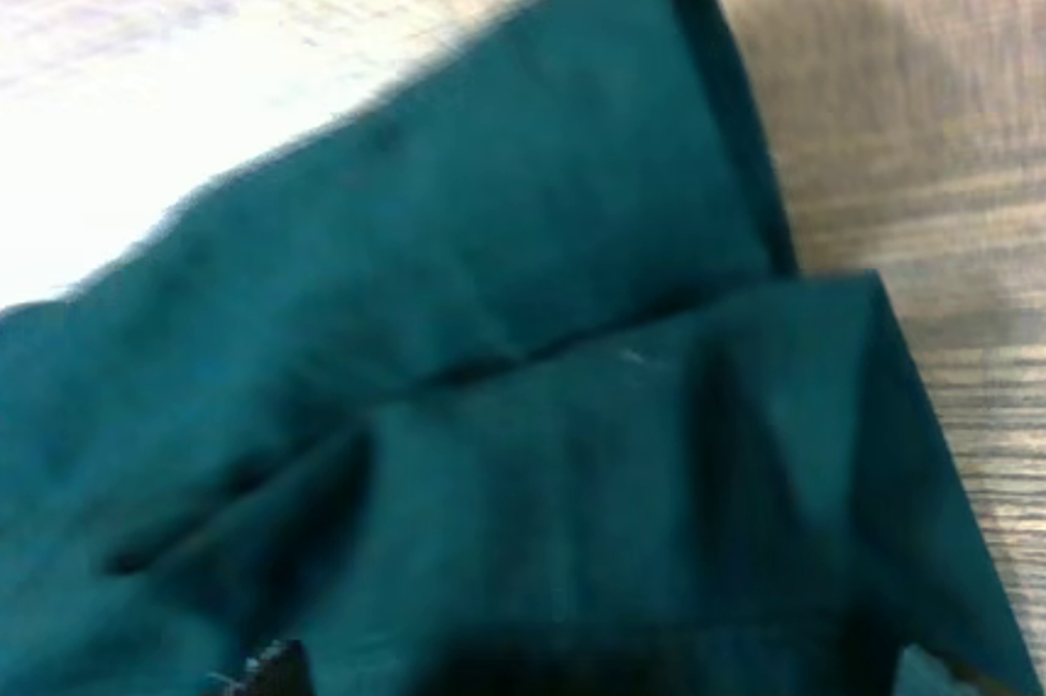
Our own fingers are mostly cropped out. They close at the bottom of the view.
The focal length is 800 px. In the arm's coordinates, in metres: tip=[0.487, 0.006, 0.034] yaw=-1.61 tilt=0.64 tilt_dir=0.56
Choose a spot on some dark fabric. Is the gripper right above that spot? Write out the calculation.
Dark fabric: pixel (460, 423)
Going straight down, the gripper lands at: (706, 629)
Offset right in the image ≈ -0.047 m
Offset up in the image ≈ 0.033 m
Image right, in the arm's axes = (cos(yaw), sin(yaw)) = (cos(-1.61), sin(-1.61)) = (-0.039, -0.999)
Image up, in the arm's axes = (-sin(yaw), cos(yaw)) = (0.999, -0.039)
Move = offset right × image right + offset up × image up = -0.047 × (-0.039, -0.999) + 0.033 × (0.999, -0.039) = (0.035, 0.046) m
Goal = tip + move = (0.487, 0.006) + (0.035, 0.046) = (0.522, 0.052) m
Distance to move = √(0.035² + 0.046²) = 0.058 m
Lined up (within 0.02 m)? 0.058 ≥ 0.02, so no
